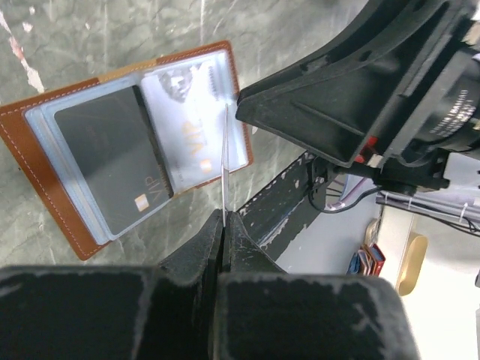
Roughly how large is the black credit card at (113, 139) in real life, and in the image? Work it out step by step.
Real span: about 8.4 cm
Endpoints: (94, 99), (149, 211)
Span in the image = sqrt((149 - 94)^2 + (211 - 99)^2) = 125 px
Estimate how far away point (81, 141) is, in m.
0.165
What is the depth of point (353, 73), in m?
0.165
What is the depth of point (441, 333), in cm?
89.4
